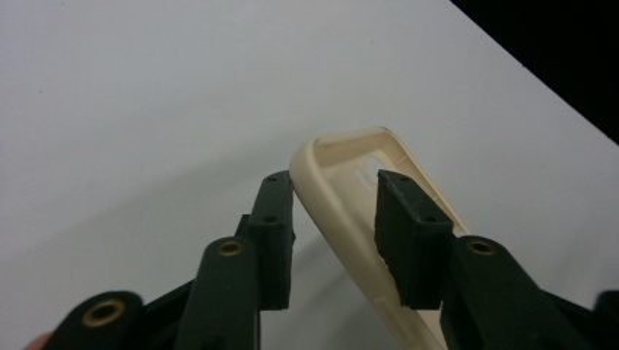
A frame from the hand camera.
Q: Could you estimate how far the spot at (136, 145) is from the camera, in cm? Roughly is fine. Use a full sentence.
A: From where the picture was taken, the spot at (136, 145) is about 19 centimeters away.
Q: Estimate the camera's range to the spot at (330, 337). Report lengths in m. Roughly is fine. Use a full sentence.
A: The distance from the camera to the spot at (330, 337) is 0.17 meters.
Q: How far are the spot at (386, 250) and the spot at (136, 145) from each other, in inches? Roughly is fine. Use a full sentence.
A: The vector from the spot at (386, 250) to the spot at (136, 145) has a length of 6 inches.
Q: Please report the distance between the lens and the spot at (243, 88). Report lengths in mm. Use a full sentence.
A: The estimated depth of the spot at (243, 88) from the camera is 238 millimeters.
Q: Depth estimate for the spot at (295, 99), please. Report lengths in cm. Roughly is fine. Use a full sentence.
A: The range from the camera to the spot at (295, 99) is 25 centimeters.
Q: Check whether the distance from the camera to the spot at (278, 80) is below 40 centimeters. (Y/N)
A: Y
